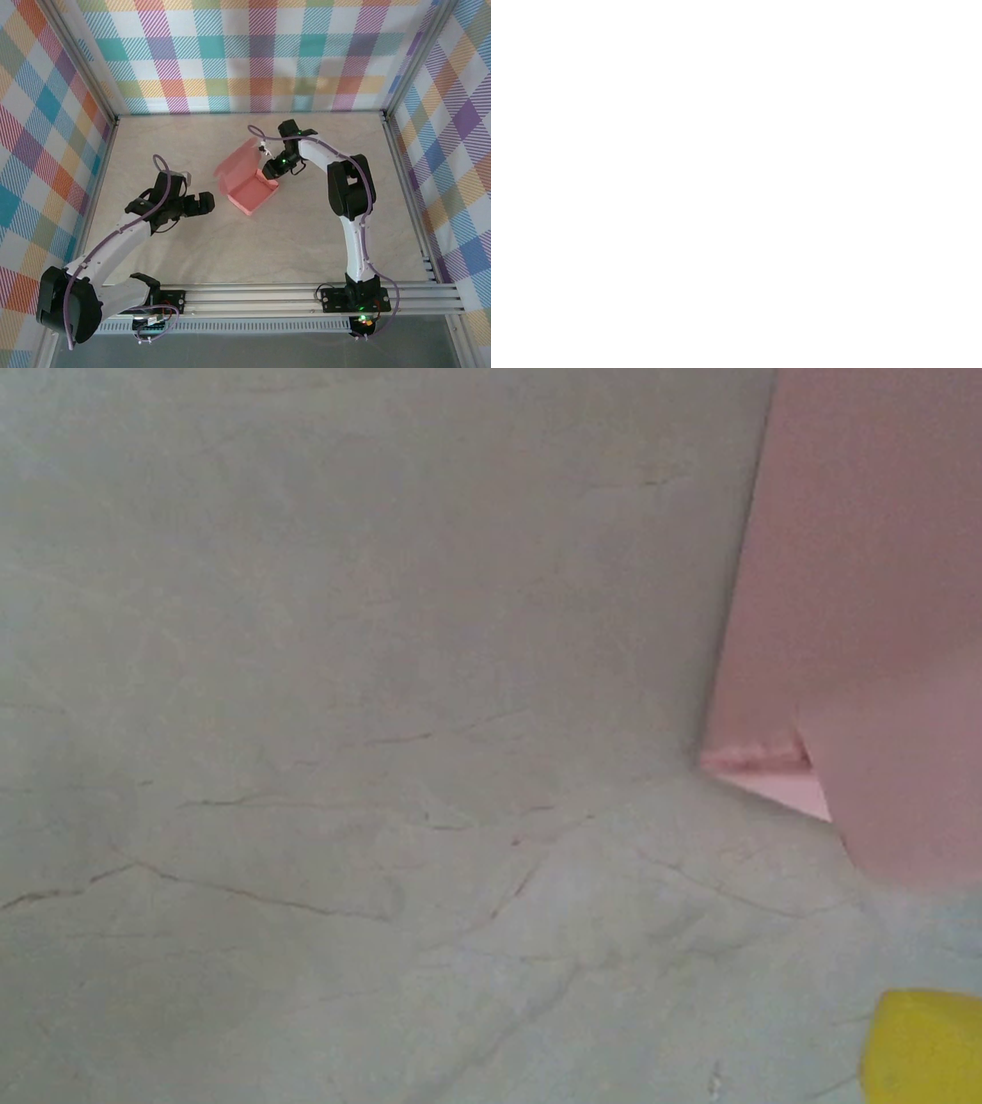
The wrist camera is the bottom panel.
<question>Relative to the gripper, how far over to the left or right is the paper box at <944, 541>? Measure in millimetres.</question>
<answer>right: 105 mm</answer>
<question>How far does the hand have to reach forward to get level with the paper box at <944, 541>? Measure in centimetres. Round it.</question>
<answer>roughly 10 cm</answer>
